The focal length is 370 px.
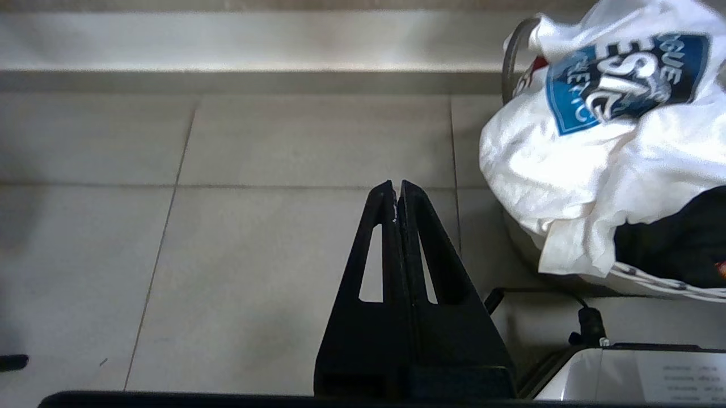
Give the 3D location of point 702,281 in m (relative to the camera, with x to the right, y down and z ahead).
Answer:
(0.343, 0.076, 0.372)

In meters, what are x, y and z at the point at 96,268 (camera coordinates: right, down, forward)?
(-0.528, 0.120, 0.718)

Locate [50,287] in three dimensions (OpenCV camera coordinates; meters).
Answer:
(-0.608, 0.156, 0.704)

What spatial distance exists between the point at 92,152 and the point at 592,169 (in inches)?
37.78

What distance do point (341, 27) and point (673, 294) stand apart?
0.653m

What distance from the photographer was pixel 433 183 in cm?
77.6

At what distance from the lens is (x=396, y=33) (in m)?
0.711

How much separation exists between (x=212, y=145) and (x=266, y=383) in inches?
20.08

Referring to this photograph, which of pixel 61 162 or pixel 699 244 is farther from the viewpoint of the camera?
pixel 61 162

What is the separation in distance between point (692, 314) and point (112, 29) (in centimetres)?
121.6

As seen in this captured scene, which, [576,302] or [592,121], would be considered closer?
[592,121]

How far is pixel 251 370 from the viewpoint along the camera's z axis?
0.644 metres

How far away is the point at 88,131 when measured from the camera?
839 mm

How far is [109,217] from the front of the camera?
0.761m

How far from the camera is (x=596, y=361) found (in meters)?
0.407

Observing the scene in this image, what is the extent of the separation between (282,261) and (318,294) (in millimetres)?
98

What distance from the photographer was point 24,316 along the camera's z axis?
685mm

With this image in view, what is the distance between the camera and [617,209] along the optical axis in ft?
1.106

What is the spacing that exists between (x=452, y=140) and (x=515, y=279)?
322 millimetres

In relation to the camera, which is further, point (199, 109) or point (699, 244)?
point (199, 109)

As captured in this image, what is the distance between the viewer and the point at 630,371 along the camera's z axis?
15.82 inches
